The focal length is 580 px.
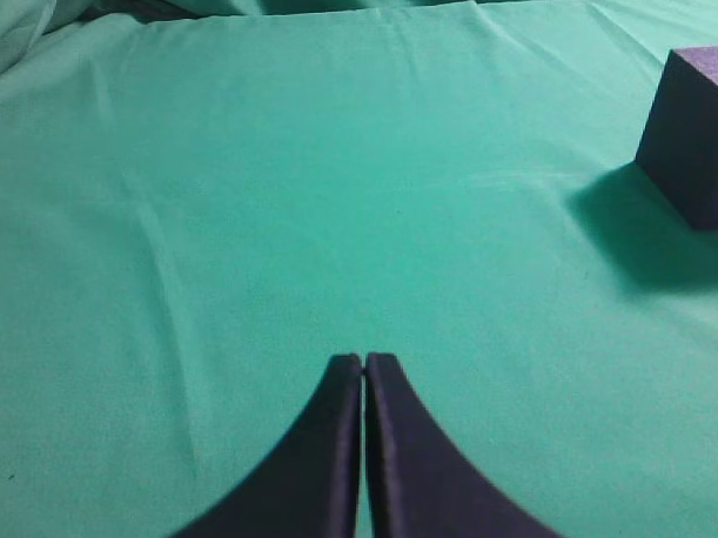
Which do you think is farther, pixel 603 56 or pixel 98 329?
pixel 603 56

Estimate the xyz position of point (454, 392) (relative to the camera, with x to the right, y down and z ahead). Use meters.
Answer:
(0.043, 0.056, 0.263)

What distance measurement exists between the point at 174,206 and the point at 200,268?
0.221ft

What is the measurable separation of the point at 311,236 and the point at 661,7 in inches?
18.71

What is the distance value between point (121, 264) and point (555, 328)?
24.6 cm

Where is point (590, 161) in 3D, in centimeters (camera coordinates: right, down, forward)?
(15.7, -7.3, 39.3)

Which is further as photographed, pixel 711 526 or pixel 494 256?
pixel 494 256

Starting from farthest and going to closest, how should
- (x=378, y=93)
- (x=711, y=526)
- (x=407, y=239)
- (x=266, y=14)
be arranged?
(x=266, y=14), (x=378, y=93), (x=407, y=239), (x=711, y=526)

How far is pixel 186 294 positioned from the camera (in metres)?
0.32

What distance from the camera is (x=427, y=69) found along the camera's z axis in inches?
19.92

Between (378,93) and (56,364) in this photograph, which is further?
(378,93)

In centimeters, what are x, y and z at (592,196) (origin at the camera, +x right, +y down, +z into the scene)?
(14.7, -4.5, 36.4)

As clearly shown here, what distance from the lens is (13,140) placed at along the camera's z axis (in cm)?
44.6

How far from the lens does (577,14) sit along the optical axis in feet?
1.90

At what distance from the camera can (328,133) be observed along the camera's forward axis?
0.44 m

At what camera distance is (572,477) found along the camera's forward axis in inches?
9.10

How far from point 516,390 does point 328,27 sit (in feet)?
1.49

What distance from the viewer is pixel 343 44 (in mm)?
554

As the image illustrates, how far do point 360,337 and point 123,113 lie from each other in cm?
31.5

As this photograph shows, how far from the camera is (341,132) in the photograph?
44.1cm

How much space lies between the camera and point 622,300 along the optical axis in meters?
0.30

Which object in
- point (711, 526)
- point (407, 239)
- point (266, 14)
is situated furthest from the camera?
point (266, 14)

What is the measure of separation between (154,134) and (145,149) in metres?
0.02
